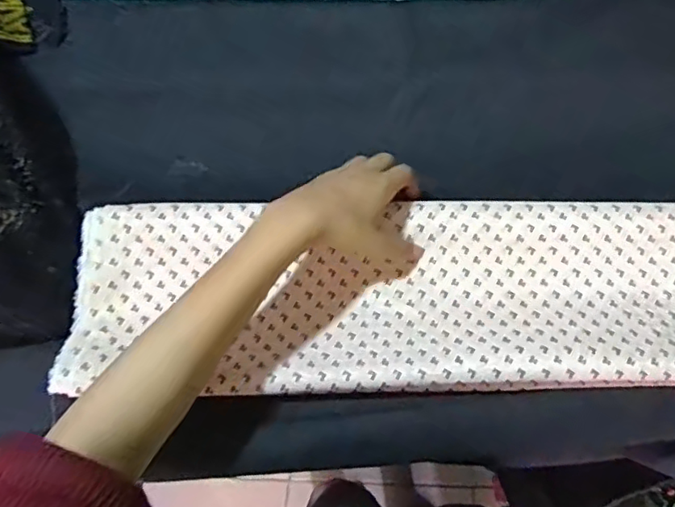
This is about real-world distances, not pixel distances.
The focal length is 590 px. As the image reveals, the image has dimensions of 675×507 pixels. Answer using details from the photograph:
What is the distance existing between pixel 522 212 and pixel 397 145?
154mm

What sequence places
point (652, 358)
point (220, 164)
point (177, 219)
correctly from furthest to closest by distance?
point (220, 164) > point (177, 219) > point (652, 358)

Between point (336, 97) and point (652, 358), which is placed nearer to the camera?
point (652, 358)

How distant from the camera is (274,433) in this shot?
490 mm

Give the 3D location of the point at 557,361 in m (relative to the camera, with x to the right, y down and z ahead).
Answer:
(0.173, 0.085, 0.438)

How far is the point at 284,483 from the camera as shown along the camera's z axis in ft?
4.07

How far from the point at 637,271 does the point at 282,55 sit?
16.34 inches

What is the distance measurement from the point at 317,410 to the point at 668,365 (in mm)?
285

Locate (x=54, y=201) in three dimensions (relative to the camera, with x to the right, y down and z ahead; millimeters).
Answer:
(-240, -45, 564)

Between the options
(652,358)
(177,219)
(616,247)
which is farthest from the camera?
(177,219)

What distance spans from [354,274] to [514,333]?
14.6cm

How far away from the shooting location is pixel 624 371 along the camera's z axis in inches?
16.88

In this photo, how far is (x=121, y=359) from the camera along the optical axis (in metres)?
0.41

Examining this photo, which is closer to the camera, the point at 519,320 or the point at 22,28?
the point at 519,320

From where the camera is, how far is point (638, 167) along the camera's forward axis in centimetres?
56.6

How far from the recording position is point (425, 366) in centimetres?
45.4

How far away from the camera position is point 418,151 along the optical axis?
0.59 m

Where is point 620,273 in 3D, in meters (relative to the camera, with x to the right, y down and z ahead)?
(0.247, 0.017, 0.478)

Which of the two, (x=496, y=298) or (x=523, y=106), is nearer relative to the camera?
(x=496, y=298)

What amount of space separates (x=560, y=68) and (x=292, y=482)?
99.7 cm

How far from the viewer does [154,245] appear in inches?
20.95

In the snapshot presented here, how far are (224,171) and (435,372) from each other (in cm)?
29.5

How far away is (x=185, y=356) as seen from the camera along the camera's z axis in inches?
16.05
